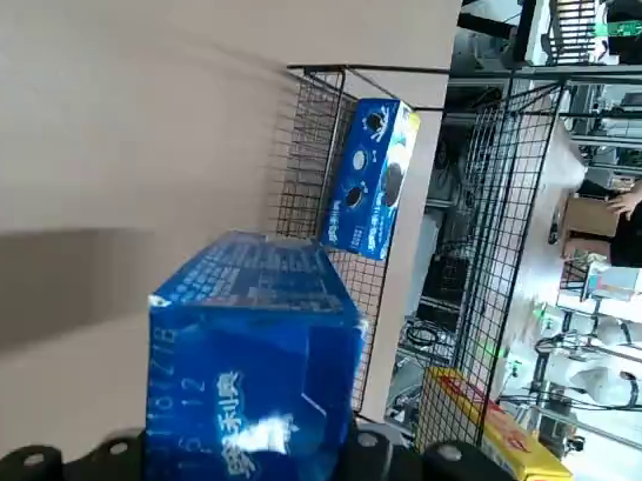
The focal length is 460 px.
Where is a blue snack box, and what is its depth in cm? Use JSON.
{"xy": [254, 352], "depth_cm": 8.9}
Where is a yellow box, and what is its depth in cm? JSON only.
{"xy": [449, 400], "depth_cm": 43.9}
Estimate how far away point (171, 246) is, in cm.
35.8
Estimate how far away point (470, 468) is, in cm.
9.5
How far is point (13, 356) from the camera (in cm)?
27.6
